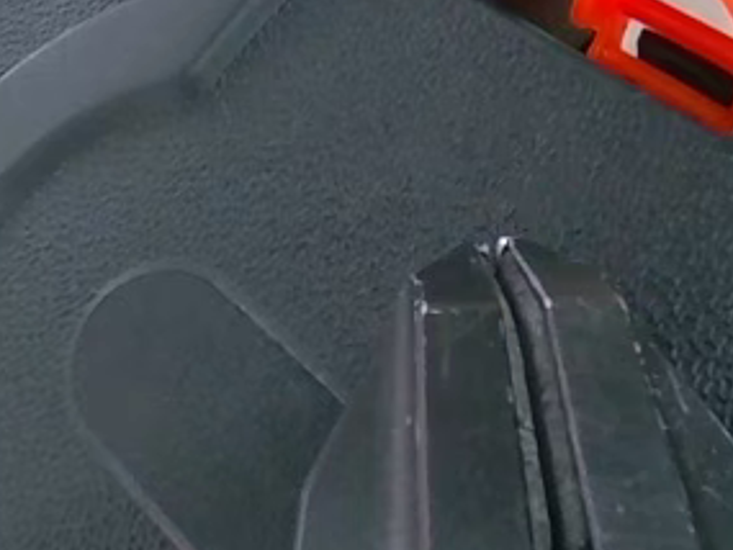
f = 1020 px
Q1. Between the spot at pixel (227, 440) and the spot at pixel (338, 476), which is further from where the shot was taken?
A1. It's the spot at pixel (227, 440).

Q2. The spot at pixel (145, 299): more than 200 millimetres from the lens or not? Return a boolean.
A2. false

Q3. What's the camera's distance to the spot at pixel (47, 3)?
A3. That's 150 millimetres.

Q4. What depth would a depth sensor at the camera report for the spot at pixel (176, 402)?
A4. Approximately 114 millimetres.

Q5. The spot at pixel (47, 3) to the spot at pixel (1, 283), how far?
A5. Around 44 millimetres, point to point.

Q6. Camera-to-spot at pixel (155, 230) range?
A6. About 125 millimetres.

Q7. Estimate depth: the spot at pixel (1, 283).
A7. I'd say 133 millimetres.

